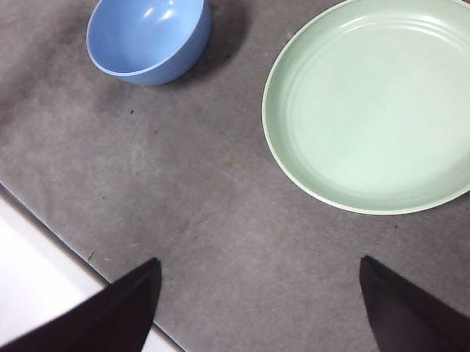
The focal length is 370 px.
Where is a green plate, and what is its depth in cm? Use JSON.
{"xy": [389, 97], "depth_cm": 32.1}
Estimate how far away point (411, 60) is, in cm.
32.5
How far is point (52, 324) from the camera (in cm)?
8.1
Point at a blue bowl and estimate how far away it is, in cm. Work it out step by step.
Position in the image: (147, 32)
Endpoints: (87, 34), (208, 34)
Size in the image = 208 - 87 = 121 px
Physical size ≈ 12.8 cm
Distance = focal length · physical size / size in the image = 370 · 12.8 / 121 = 39.1 cm
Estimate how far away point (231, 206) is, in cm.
33.7
